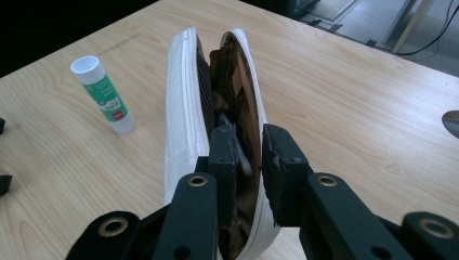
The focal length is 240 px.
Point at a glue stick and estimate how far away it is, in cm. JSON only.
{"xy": [102, 94], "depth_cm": 23.2}
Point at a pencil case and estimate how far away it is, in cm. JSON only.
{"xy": [185, 108], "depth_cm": 15.2}
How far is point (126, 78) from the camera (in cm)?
34.6
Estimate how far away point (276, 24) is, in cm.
41.3
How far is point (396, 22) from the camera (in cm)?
131.3
